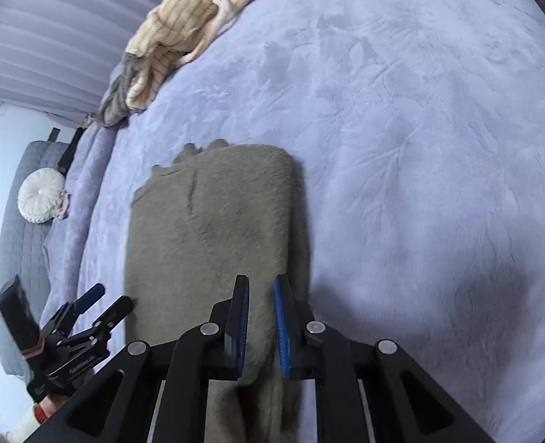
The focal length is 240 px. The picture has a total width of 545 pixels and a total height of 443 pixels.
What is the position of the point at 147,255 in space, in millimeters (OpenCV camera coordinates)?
(-129, 36, 221)

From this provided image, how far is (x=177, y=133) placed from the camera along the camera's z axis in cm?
28.6

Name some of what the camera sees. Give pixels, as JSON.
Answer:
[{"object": "round white cushion", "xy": [42, 195]}]

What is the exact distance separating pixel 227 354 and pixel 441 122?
163 millimetres

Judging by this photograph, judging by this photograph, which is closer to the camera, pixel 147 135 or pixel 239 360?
pixel 239 360

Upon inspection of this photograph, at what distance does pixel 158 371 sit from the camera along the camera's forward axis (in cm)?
6.1

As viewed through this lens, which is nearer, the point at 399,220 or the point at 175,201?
the point at 399,220

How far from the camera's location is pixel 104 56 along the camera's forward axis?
3.472 feet

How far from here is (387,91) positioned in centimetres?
13.4

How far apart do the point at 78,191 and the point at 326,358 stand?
78.9 centimetres

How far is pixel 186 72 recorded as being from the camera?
1.061 feet

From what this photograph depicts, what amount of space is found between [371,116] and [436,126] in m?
0.046

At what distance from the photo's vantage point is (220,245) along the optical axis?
17.4 centimetres

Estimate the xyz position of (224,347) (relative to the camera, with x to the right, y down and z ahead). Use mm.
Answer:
(-16, 43, 72)

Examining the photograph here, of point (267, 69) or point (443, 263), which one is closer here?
point (443, 263)

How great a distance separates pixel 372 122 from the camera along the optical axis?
141mm

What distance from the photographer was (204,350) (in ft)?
0.222

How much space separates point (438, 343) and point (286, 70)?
0.803ft
